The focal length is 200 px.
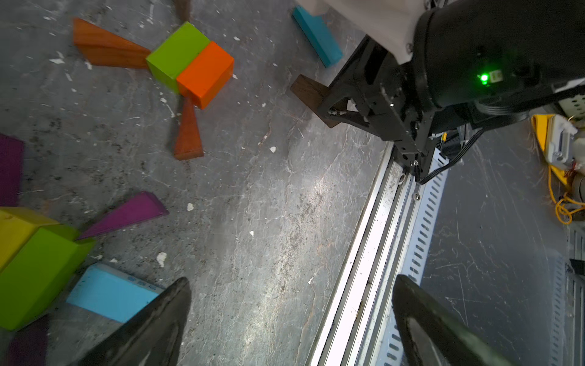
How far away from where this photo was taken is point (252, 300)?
22.3 cm

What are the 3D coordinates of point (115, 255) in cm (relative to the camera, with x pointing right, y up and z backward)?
(-16.3, -7.0, -18.9)

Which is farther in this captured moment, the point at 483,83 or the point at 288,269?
the point at 288,269

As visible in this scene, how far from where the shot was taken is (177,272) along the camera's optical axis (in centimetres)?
20.3

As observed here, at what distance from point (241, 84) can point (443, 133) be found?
1.187 feet

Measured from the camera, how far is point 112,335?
62 millimetres

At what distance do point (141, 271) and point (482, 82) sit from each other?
0.290 m

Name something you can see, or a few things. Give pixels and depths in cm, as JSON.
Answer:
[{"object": "bricks", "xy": [186, 60], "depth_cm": 20.9}]

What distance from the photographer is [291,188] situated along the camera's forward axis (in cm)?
25.7

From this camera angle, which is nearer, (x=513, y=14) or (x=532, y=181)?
(x=513, y=14)

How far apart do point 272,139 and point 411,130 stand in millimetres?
158

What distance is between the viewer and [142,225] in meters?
0.199

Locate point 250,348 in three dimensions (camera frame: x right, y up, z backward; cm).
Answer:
(-4.3, -17.1, -21.5)

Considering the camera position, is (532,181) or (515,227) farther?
(532,181)

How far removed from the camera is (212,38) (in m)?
0.252

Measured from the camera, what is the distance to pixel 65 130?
190mm

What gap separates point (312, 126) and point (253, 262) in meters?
0.178

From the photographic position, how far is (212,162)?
0.230 meters
